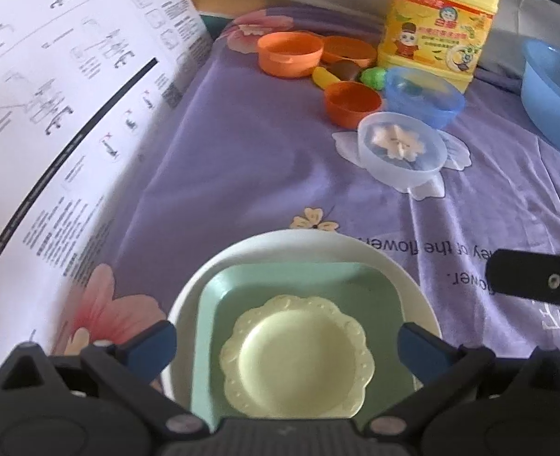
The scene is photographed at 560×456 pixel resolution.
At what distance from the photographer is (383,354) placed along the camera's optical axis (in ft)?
0.70

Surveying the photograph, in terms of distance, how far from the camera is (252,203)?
1.000 ft

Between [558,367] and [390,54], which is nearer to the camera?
[558,367]

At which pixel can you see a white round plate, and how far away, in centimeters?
[380,258], 25.1 centimeters

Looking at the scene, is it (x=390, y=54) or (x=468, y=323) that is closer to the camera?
(x=468, y=323)

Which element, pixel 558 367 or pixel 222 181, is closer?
pixel 558 367

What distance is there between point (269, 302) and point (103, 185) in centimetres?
21.5

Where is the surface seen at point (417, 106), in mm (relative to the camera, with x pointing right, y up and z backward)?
(155, 138, -352)

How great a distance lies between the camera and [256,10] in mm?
524

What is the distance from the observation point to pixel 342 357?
21.3cm

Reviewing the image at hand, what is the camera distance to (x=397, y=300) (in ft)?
0.76

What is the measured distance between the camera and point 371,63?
0.46m

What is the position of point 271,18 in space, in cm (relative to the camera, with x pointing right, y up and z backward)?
(-1.6, 35.8, -51.4)

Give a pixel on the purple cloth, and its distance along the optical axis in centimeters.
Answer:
(264,174), 32.7 centimeters

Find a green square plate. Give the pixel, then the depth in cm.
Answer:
(282, 284), 24.9 cm

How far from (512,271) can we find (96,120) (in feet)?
1.26

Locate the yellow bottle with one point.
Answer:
(441, 20)

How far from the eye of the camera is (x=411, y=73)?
403 mm

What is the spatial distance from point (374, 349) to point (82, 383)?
0.18 m

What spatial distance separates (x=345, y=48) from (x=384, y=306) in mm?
419

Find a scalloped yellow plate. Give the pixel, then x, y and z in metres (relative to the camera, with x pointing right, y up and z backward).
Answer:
[299, 363], at (0.012, -0.088, -0.214)

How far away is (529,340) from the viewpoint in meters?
0.23
